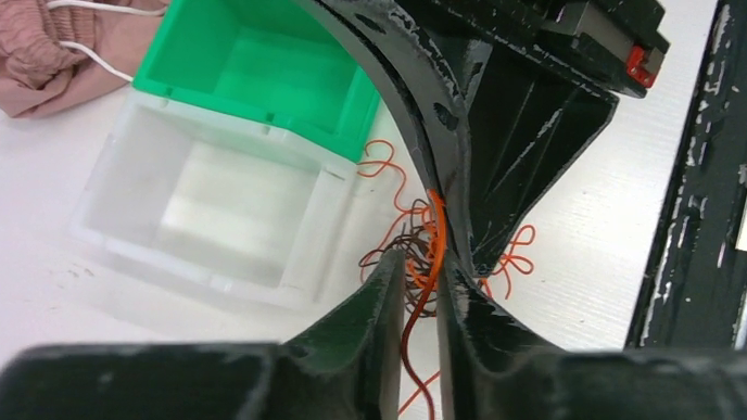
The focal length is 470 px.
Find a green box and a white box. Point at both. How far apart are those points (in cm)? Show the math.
Green box: at (247, 61), depth ≈ 44.2 cm
White box: at (215, 198), depth ≈ 41.3 cm
Offset across the image ≈ 13.1 cm
Depth offset = 44.2 - 41.3 = 2.9 cm
Distance = sqrt(offset across the image^2 + depth offset^2) = sqrt(13.1^2 + 2.9^2) = 13.4 cm
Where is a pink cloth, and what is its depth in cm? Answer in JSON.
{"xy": [33, 75], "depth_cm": 41.7}
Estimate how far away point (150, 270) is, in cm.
40.8
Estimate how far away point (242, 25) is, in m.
0.445
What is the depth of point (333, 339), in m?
0.079
